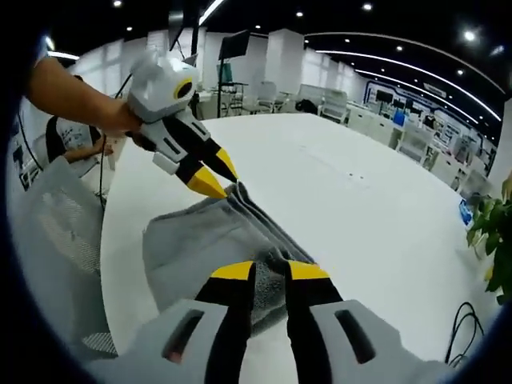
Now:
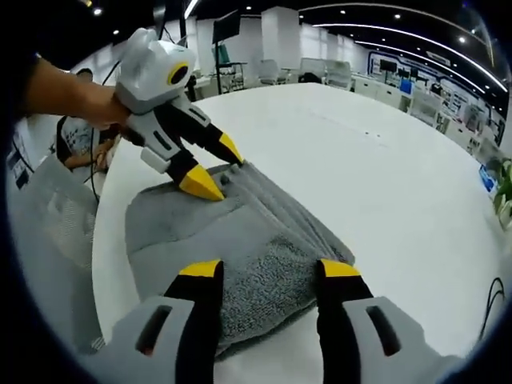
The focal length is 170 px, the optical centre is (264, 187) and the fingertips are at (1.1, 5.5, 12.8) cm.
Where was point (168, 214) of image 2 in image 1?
[179, 232]
